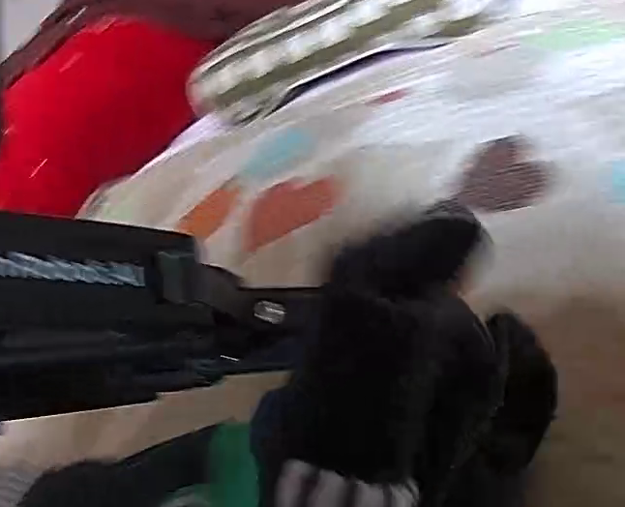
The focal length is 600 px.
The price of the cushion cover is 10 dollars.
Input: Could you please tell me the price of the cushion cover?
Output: The cushion cover's price is 10 dollars.
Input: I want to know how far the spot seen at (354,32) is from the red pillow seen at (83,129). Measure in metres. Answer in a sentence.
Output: A string stretched from the spot seen at (354,32) to the red pillow seen at (83,129) would measure 0.401 metres.
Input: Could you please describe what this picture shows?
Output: A blurry close-up shows a black gripper over pale fabric with colourful printed shapes, with a bright red object and a green and white patterned item behind.
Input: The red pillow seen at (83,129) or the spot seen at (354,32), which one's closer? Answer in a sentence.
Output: Of the spot seen at (354,32) and the red pillow seen at (83,129), the shallower in depth is the spot seen at (354,32).
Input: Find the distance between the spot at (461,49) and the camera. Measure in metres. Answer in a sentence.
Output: From the viewpoint of this photo, the spot at (461,49) is 0.553 metres away.
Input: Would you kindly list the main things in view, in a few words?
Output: Patterned pale fabric, red object, checked fabric, black gripper
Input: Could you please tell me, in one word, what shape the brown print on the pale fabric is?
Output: Heart
